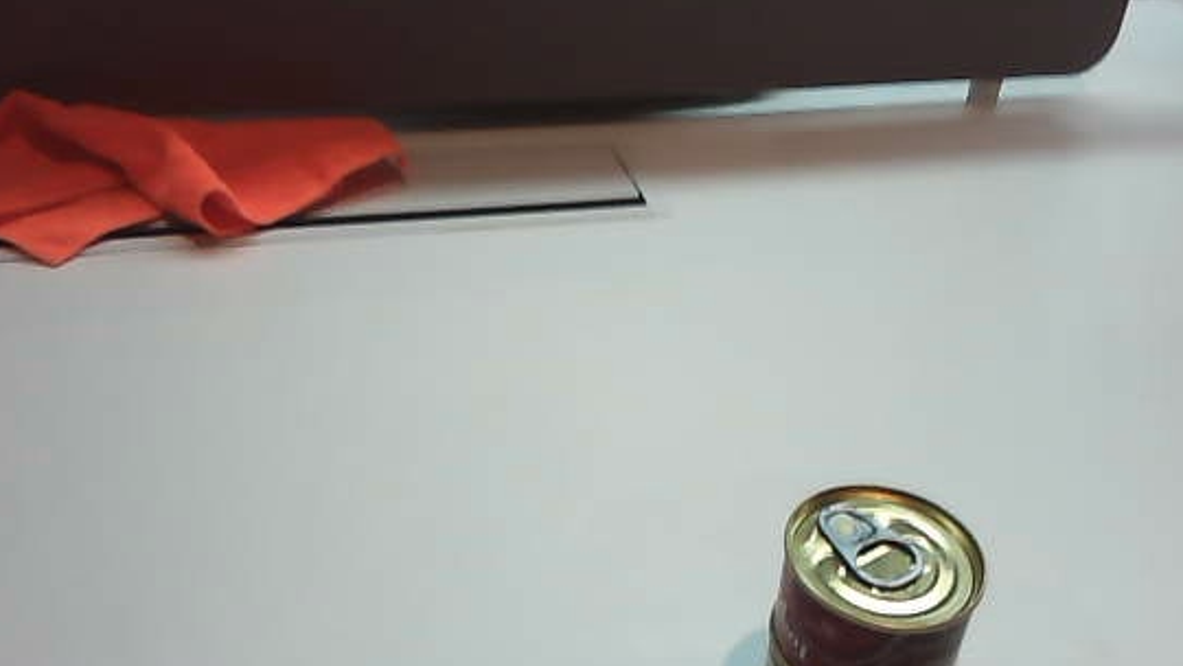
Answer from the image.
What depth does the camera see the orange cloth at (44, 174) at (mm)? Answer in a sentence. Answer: Looking through the camera, the orange cloth at (44, 174) is about 582mm away.
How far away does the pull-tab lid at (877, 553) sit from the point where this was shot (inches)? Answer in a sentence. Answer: In this image, the depth of the pull-tab lid at (877, 553) is roughly 10.4in.
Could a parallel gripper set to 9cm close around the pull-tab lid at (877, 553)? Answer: yes
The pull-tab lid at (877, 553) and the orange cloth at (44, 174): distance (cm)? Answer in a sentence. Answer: The direct distance between the pull-tab lid at (877, 553) and the orange cloth at (44, 174) works out to 54.2cm.
